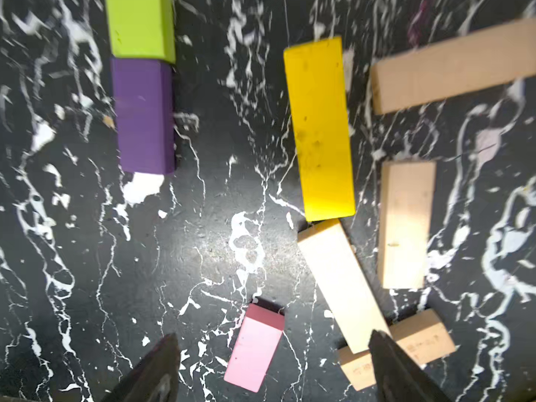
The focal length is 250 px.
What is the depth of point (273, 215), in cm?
17.0
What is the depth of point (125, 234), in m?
0.185
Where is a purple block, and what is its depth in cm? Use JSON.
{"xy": [140, 76], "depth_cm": 14.1}
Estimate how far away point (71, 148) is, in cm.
17.2
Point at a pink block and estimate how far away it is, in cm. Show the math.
Position in the image: (262, 327)
Edges: (239, 386), (269, 310)
Size in pixels = √((269 - 239)² + (386 - 310)²) = 82 px
Real size ≈ 6.3 cm
Distance from the camera = focal length × real size / size in pixels = 250 × 6.3 / 82 = 19.2 cm
